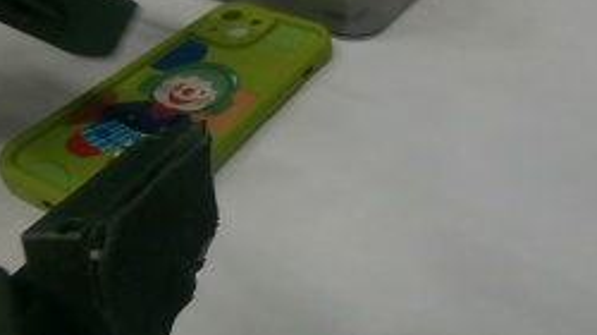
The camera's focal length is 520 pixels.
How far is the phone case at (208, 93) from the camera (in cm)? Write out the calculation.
Physical size ≈ 15.2 cm
Edge pixels: (36, 205), (315, 24)
Size in pixels = √((315 − 36)² + (205 − 24)²) = 333 px
Distance = focal length × physical size ÷ size in pixels = 520 × 15.2 ÷ 333 = 23.7 cm
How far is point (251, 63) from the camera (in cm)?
25.5
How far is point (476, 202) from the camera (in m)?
0.204
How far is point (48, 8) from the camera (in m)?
0.150
